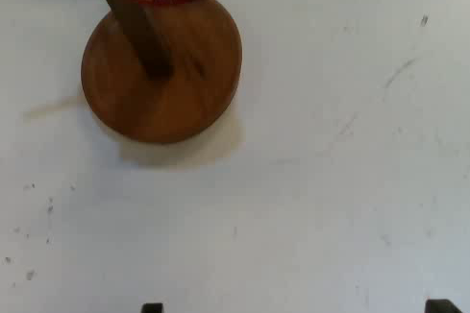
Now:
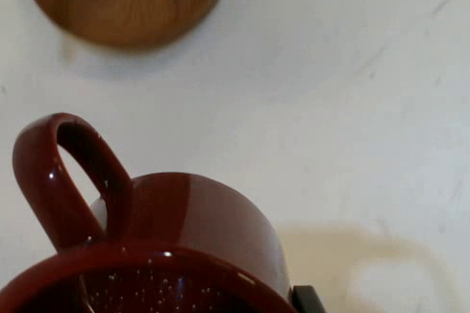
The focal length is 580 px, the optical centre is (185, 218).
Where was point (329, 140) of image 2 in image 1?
[335, 182]
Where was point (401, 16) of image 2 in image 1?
[368, 91]
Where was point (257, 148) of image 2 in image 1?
[281, 196]
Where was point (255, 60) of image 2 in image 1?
[267, 136]
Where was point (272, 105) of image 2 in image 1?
[286, 164]
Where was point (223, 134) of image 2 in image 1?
[252, 191]
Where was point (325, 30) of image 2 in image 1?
[315, 108]
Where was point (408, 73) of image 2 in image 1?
[382, 127]
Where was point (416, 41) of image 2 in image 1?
[383, 105]
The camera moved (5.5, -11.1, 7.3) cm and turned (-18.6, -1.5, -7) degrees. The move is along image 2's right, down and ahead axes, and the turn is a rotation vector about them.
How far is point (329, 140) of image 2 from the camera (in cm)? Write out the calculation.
In image 1: (335, 182)
Lens distortion: small
Corrected for the turn = (335, 182) rotated by (18.6, 1.5, 7) degrees = (379, 3)
Parallax in y = 3 - 140 = -137 px
Pixels from centre = 3 - 218 = -215 px
Depth = (focal length * move down - pixels from centre * move ahead) / parallax = (580 * (-11.1) - (-215) * 7.3) / (-137) = (-6438 - (-1569.5)) / (-137) = -4868.5 / (-137) = 35.5 cm
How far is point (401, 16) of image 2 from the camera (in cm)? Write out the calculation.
In image 1: (368, 91)
Lens distortion: small
Corrected for the turn = (368, 91) rotated by (18.6, 1.5, 7) degrees = (439, -102)
Parallax in y = -102 - 16 = -118 px
Pixels from centre = -102 - 218 = -320 px
Depth = (focal length * move down - pixels from centre * move ahead) / parallax = (580 * (-11.1) - (-320) * 7.3) / (-118) = (-6438 - (-2336)) / (-118) = -4102 / (-118) = 34.8 cm
